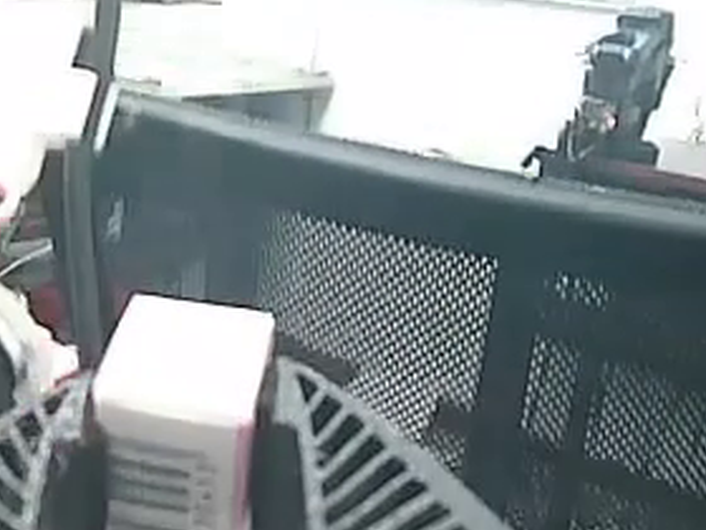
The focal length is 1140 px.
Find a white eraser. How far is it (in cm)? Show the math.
Location: (180, 374)
Opposite edges: (108, 511), (248, 526)
Apparent size = sqrt((248 - 108)^2 + (526 - 511)^2) = 141 px
Physical size ≈ 1.6 cm
Depth = focal length * physical size / apparent size = 1140 * 1.6 / 141 = 12.9 cm
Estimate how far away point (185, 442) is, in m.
0.120
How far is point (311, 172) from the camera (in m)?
0.474
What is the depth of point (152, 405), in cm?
11.9
